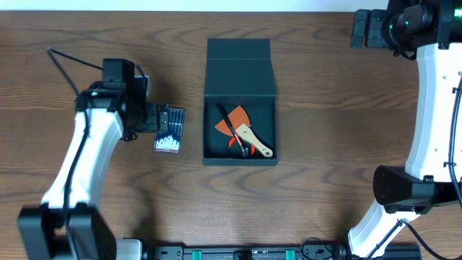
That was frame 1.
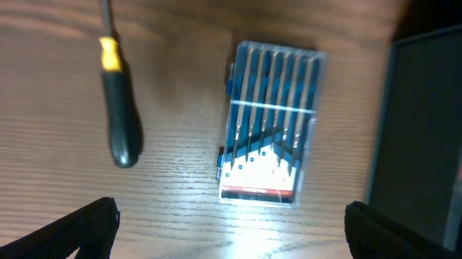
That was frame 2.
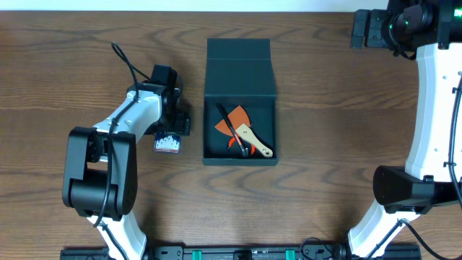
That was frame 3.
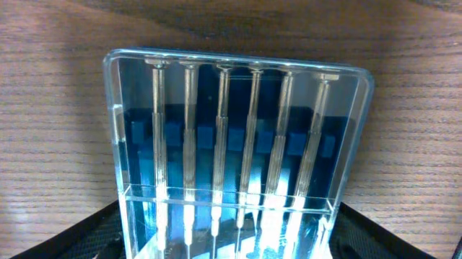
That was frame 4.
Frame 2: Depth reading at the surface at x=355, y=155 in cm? 21.6
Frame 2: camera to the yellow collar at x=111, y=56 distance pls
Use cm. 17.4
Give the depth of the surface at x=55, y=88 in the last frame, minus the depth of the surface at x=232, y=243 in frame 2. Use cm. -14.7
